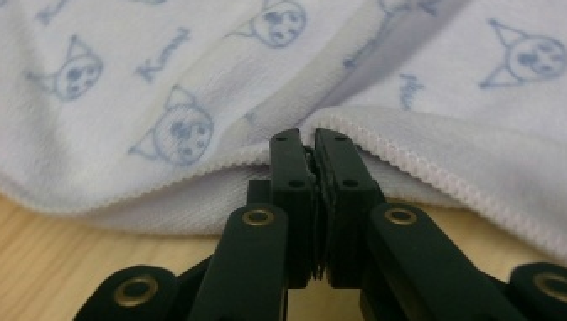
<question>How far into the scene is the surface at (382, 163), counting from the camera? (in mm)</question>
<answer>109 millimeters</answer>
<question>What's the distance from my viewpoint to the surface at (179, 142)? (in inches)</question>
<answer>4.6 inches</answer>
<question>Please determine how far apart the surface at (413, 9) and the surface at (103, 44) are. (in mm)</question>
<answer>119 millimeters</answer>
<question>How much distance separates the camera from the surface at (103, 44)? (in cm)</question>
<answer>14.1 centimeters</answer>
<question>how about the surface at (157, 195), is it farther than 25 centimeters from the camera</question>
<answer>no</answer>
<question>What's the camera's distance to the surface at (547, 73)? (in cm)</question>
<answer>12.7 centimeters</answer>
